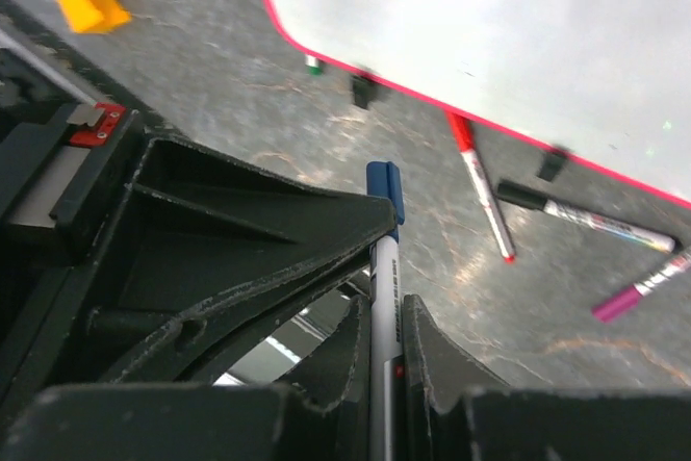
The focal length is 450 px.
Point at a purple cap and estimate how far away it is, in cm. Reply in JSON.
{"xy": [624, 301], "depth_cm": 35.7}
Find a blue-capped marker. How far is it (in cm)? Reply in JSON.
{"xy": [382, 172], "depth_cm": 17.2}
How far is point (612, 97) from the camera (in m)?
0.24
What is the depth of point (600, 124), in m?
0.27
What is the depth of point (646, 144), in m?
0.26
